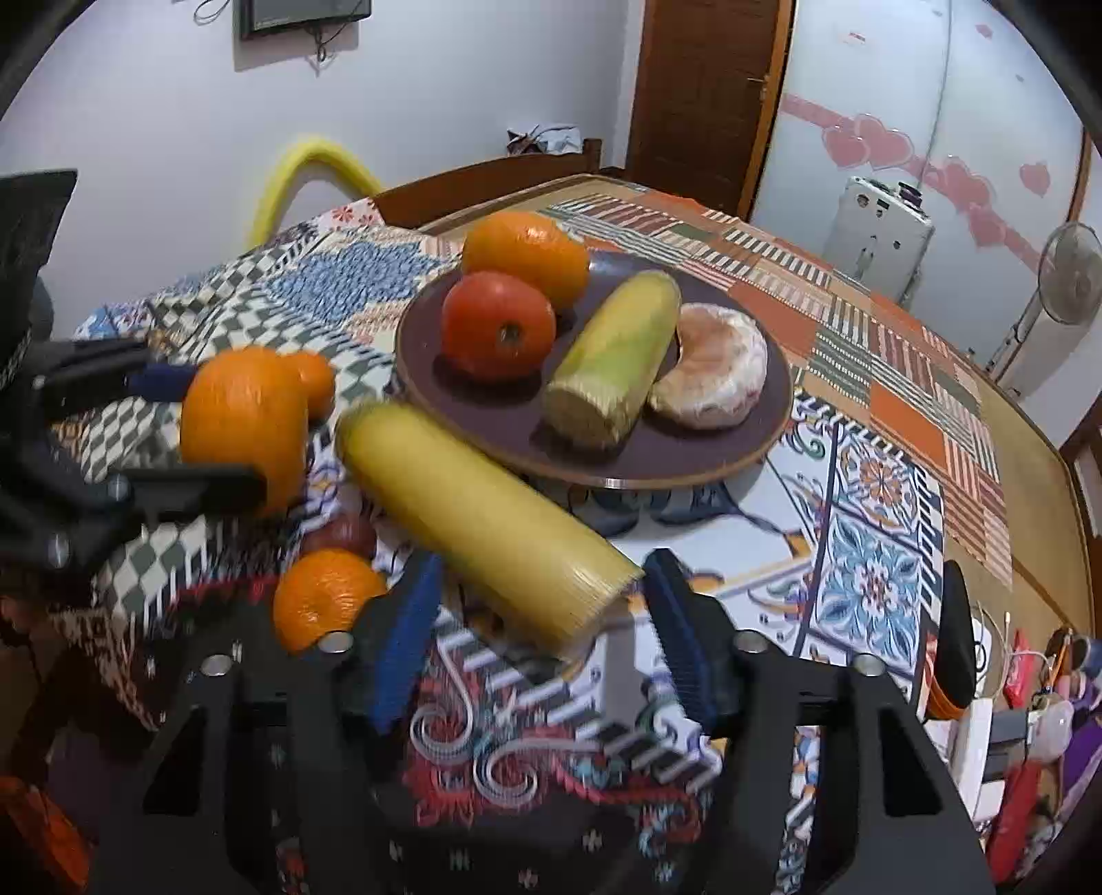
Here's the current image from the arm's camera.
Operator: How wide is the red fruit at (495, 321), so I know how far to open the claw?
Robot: 4.6 cm
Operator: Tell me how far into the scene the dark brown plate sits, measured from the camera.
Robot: 16.8 cm
